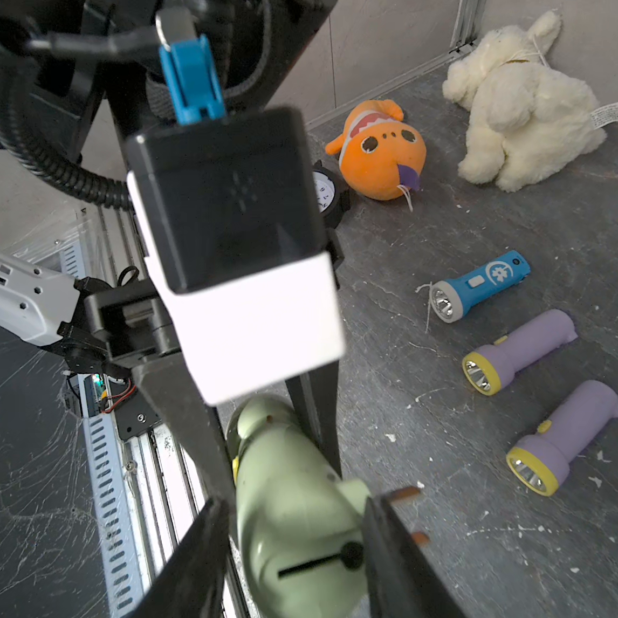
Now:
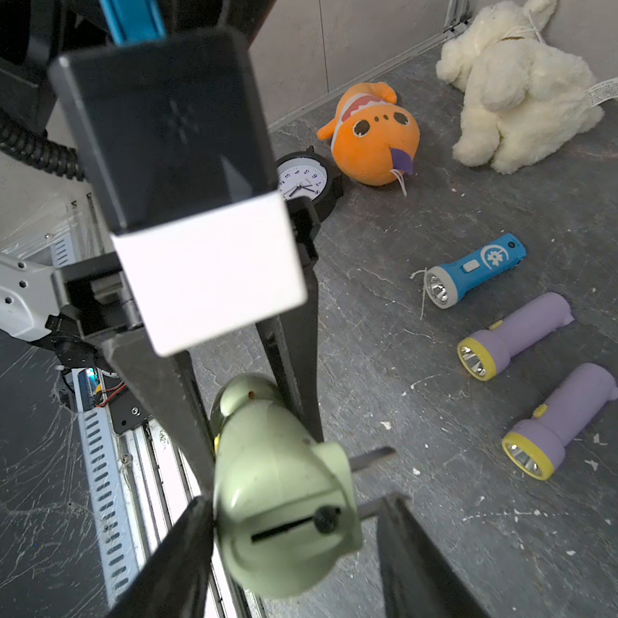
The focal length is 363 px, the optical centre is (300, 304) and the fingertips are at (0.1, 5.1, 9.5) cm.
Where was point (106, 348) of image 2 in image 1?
[136, 374]
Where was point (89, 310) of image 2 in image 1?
[118, 334]
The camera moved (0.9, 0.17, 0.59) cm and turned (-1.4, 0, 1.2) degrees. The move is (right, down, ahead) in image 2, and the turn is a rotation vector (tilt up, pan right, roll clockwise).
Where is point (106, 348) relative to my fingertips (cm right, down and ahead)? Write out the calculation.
In image 1: (136, 374)
Lens distortion: small
Without the rotation = (136, 374) rotated by (1.4, 0, -1.2) degrees = (138, 368)
Disparity in x = 138 - 106 = 32 px
Pixels from centre = 138 - 300 = -162 px
Depth = (focal length × move right - pixels from centre × move ahead) / disparity = (363 × 0.9 - (-162) × 0.59) / 32 = (326.7 - (-95.58)) / 32 = 422.28 / 32 = 13.2 cm
Right of the camera = (x - centre x) × depth / focal length = (106 - 300) × 13.2 / 363 = -7.1 cm
Down from the camera = (y - centre y) × depth / focal length = (348 - 304) × 13.2 / 363 = 1.6 cm
Offset = (right, down, depth) - fingertips = (-7.1, 1.6, 13.2) - (0.1, 5.1, 9.5) = (-7.2, -3.5, 3.7) cm
Between the fingers? no
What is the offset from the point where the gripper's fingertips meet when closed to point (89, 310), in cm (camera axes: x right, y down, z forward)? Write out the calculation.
In image 1: (118, 334)
Lens distortion: small
Without the rotation = (118, 334) rotated by (1.4, 0, -1.2) degrees = (119, 329)
Disparity in x = 119 - 89 = 30 px
Pixels from centre = 119 - 300 = -181 px
Depth = (focal length × move right - pixels from centre × move ahead) / disparity = (363 × 0.9 - (-181) × 0.59) / 30 = (326.7 - (-106.79)) / 30 = 433.49 / 30 = 14.4 cm
Right of the camera = (x - centre x) × depth / focal length = (89 - 300) × 14.4 / 363 = -8.4 cm
Down from the camera = (y - centre y) × depth / focal length = (310 - 304) × 14.4 / 363 = 0.2 cm
Offset = (right, down, depth) - fingertips = (-8.4, 0.2, 14.4) - (0.1, 5.1, 9.5) = (-8.5, -4.9, 4.9) cm
Between the fingers? no
